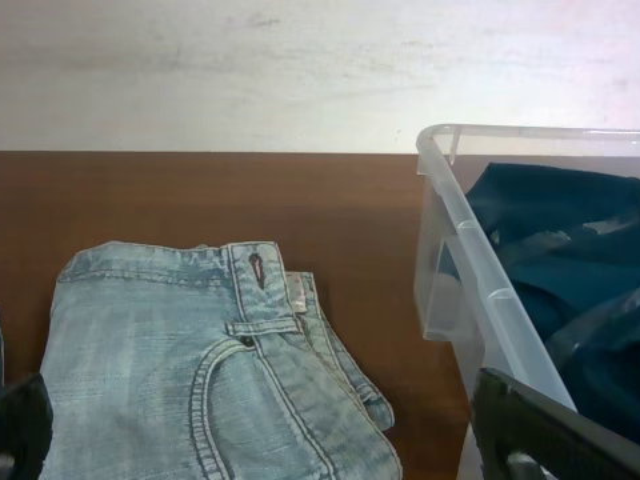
Are my fingertips within 8cm of the container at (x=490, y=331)?
no
